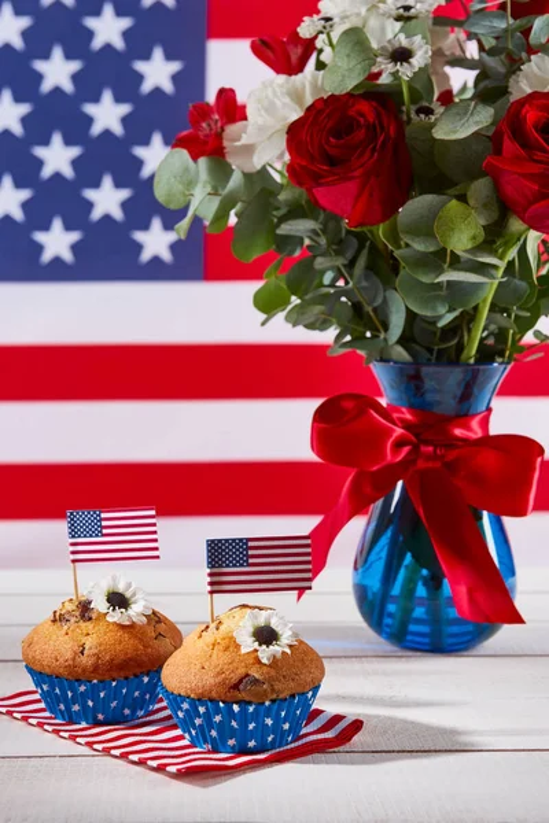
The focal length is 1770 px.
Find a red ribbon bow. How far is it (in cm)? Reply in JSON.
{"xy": [431, 487], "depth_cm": 93.4}
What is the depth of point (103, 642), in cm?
84.1
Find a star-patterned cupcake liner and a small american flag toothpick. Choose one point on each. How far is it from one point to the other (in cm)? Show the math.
Star-patterned cupcake liner: at (240, 722), depth ≈ 80.1 cm
Small american flag toothpick: at (258, 564), depth ≈ 83.5 cm
Gap across the image ≈ 6.9 cm
Depth gap = 83.5 − 80.1 = 3.4 cm
Straight-line distance = √(gap across the image² + depth gap²) = √(6.9² + 3.4²) = 7.7 cm
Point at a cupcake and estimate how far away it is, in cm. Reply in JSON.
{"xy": [242, 682], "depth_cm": 79.9}
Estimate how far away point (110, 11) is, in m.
1.20
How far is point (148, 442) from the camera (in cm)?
125.2
